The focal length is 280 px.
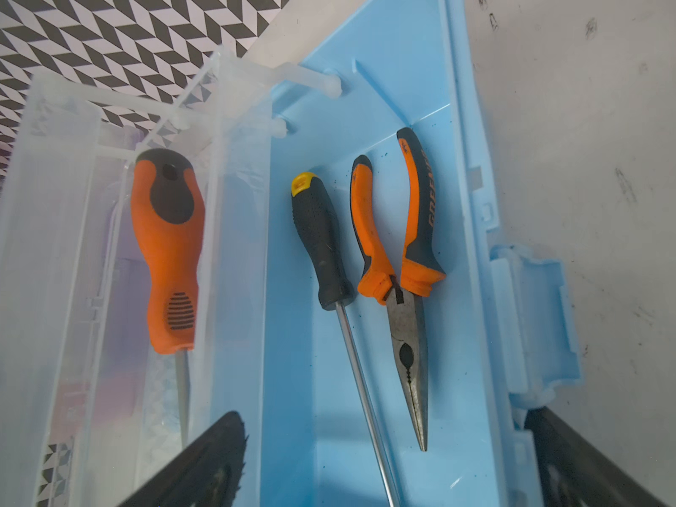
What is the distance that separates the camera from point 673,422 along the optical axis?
94 mm

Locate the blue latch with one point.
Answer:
(531, 317)

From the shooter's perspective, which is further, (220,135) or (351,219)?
(351,219)

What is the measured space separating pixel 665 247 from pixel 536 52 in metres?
0.11

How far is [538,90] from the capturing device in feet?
0.47

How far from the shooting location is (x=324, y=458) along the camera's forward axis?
18.4 centimetres

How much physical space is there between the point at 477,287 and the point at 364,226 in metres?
0.10

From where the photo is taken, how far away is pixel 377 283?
0.16 m

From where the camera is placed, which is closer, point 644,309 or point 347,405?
point 644,309

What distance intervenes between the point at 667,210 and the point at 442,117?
11.2 centimetres

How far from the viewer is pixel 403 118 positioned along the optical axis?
0.584 feet

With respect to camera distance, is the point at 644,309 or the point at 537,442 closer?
the point at 537,442

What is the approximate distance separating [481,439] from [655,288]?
3.67 inches

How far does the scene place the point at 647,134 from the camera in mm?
113

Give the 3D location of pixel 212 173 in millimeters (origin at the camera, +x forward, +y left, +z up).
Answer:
(121, 51, 31)

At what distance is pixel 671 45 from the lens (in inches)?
4.49

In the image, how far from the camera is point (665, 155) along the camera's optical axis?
0.356 ft

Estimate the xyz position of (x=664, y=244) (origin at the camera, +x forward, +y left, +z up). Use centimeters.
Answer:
(10.4, -12.7, 0.3)
